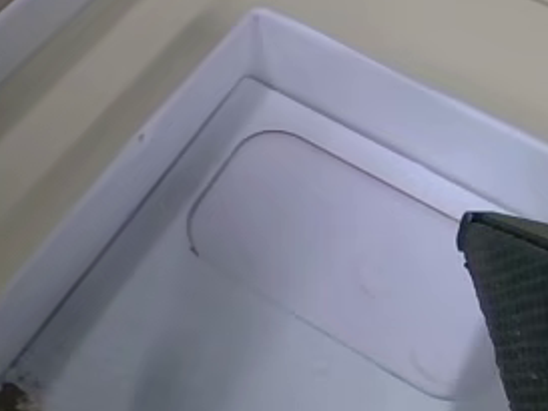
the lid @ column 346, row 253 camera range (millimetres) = 194
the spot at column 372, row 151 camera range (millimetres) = 211
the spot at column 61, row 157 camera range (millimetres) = 194
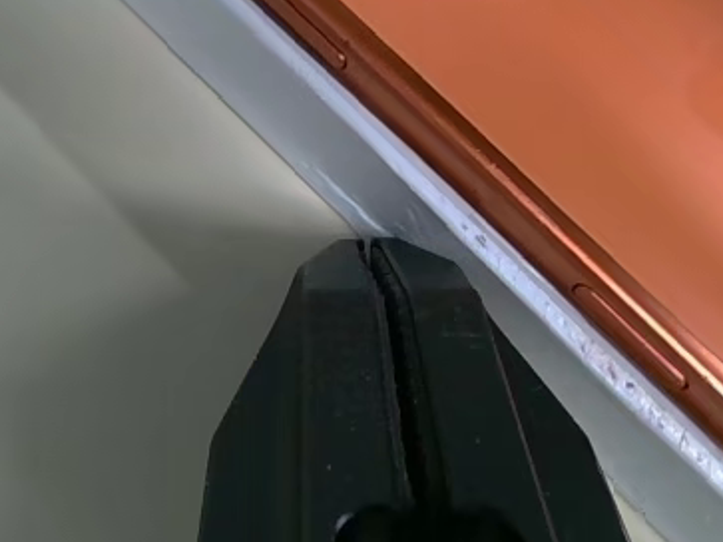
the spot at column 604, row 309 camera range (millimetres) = 89
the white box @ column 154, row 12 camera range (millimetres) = 99
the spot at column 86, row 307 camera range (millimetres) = 91
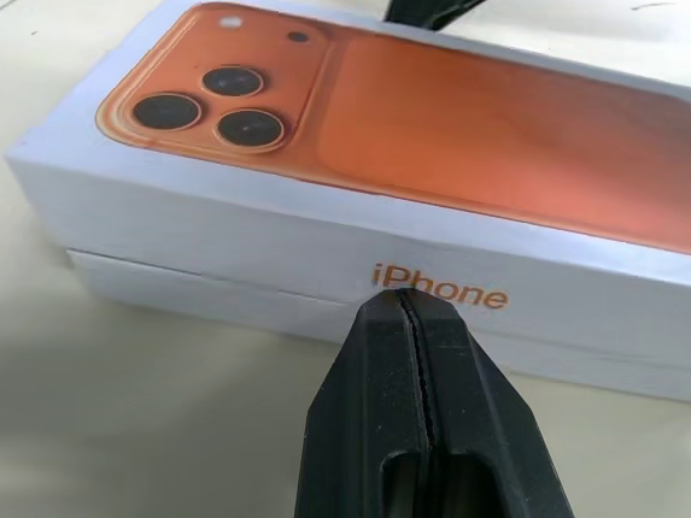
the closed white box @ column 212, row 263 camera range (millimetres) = 102
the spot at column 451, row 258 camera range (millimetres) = 89
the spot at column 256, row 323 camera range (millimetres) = 114
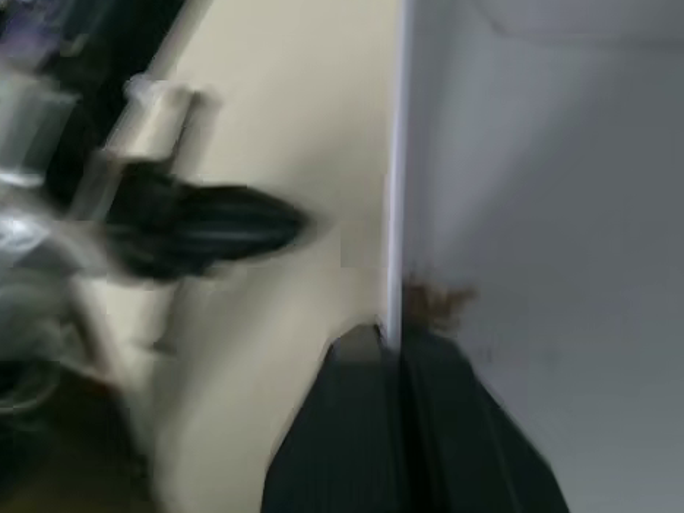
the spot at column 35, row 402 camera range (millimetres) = 353
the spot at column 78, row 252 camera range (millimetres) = 268
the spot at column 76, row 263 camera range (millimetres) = 285
